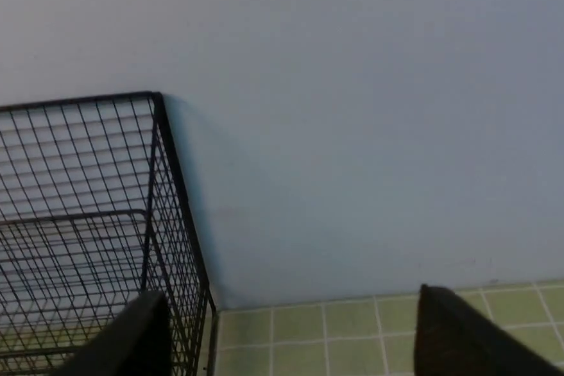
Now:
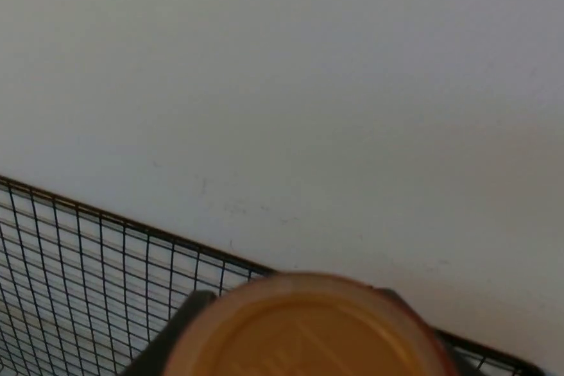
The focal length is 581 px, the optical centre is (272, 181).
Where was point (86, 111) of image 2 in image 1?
out of view
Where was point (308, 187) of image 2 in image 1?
[1, 33]
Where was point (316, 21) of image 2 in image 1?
out of view
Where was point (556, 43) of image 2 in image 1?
out of view
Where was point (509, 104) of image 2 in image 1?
out of view
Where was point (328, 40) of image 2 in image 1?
out of view
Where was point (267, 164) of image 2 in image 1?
out of view
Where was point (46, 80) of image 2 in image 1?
out of view
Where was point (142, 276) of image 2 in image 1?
out of view
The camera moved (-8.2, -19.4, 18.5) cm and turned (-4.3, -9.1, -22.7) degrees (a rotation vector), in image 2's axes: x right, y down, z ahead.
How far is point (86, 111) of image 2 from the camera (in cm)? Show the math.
Match in image 1: out of view, so can't triangulate
Estimated depth ≈ 27.0 cm
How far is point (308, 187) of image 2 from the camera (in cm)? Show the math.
Match in image 1: (1, 33)
Lens distortion: small
Without the rotation = (1, 33) rotated by (4.3, 9.1, 22.7) degrees = (181, -79)
Parallax in y = -79 − 187 = -266 px
Pixels from centre = -79 − 181 = -260 px
Depth = (focal length × move down − pixels from centre × move ahead) ÷ parallax = (581 × (-19.4) − (-260) × 18.5) ÷ (-266) = (-11271.4 − (-4810)) ÷ (-266) = -6461.4 ÷ (-266) = 24.3 cm
